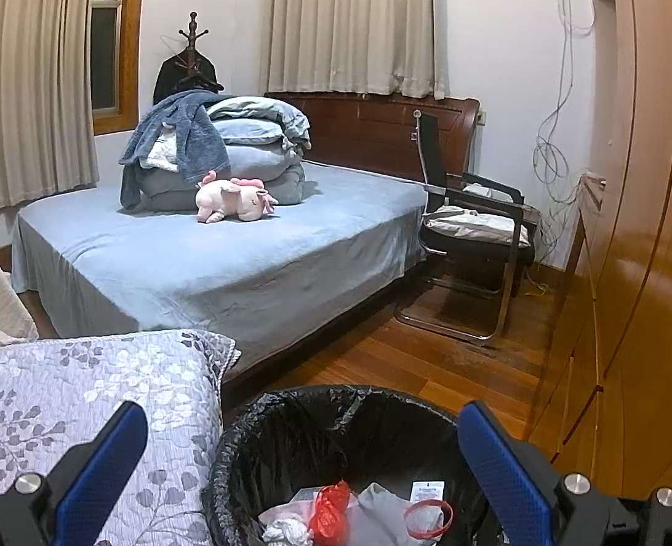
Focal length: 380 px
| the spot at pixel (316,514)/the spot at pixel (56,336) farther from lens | The spot at pixel (56,336) |
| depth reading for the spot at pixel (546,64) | 1.78m |
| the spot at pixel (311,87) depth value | 2.62m |
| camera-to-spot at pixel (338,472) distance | 0.47m |
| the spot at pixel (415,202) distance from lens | 1.87m |
